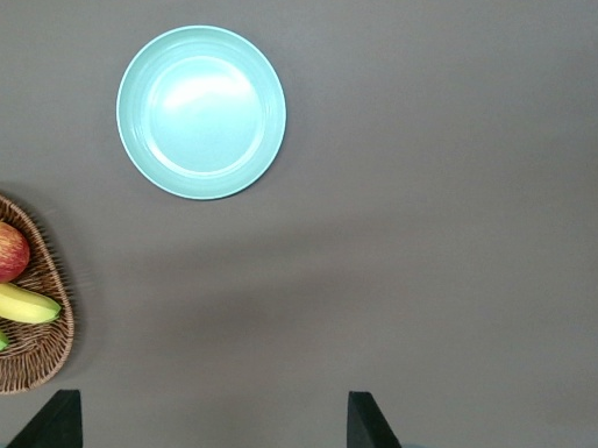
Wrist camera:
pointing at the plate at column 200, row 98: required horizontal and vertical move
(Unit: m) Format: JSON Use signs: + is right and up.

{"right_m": -0.043, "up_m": 0.187}

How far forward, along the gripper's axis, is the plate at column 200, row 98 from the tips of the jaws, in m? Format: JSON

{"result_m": 0.394}

